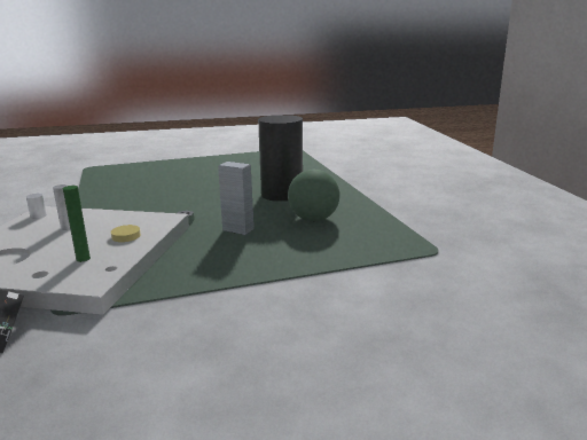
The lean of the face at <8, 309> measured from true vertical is 62 deg.
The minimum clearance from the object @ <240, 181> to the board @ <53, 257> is 4 cm.
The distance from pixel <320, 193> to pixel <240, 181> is 8 cm.
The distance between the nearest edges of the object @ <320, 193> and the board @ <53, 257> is 10 cm.
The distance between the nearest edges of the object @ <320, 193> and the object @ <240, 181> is 4 cm.
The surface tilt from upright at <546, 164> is 0 deg.
